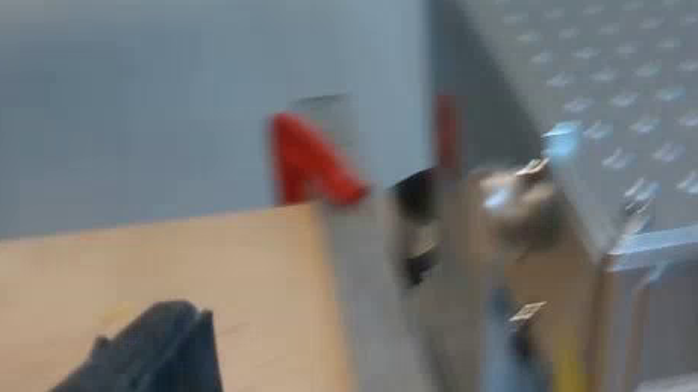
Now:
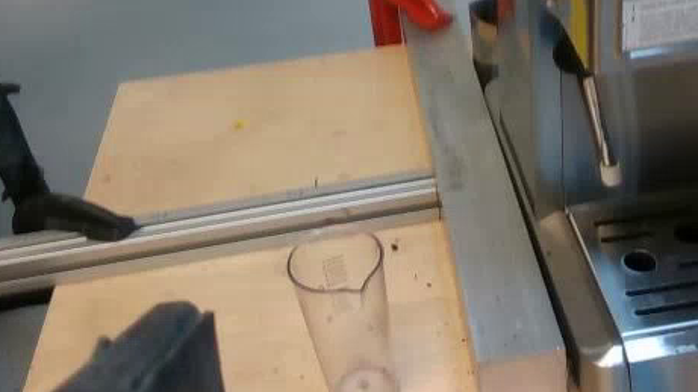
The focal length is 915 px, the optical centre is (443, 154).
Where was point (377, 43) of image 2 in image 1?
[277, 202]
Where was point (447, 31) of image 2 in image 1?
[363, 204]
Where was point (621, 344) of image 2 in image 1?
out of view
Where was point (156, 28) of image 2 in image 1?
[19, 124]
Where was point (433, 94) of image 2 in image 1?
[350, 297]
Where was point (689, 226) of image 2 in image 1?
out of view
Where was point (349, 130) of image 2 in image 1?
[248, 324]
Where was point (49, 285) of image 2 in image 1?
out of view
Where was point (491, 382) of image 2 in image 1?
out of view
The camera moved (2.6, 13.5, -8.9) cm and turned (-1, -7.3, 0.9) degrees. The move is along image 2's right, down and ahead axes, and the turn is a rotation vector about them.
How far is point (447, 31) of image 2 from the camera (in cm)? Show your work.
Match in image 1: (363, 204)
Lens distortion: small
With the camera's turn undone = (363, 204) rotated by (1, 7.3, -0.9) degrees = (480, 188)
Shift in y = 188 - 31 = 157 px
Pixels from centre = 188 - 154 = 34 px
Depth = (focal length · move down - pixels from centre · move ahead) / shift = (915 · 13.5 - 34 · (-8.9)) / 157 = (12352.5 - (-302.6)) / 157 = 12655.1 / 157 = 80.6 cm
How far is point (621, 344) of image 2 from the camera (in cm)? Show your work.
Match in image 1: out of view, so can't triangulate
Depth by eye ≈ 49.5 cm
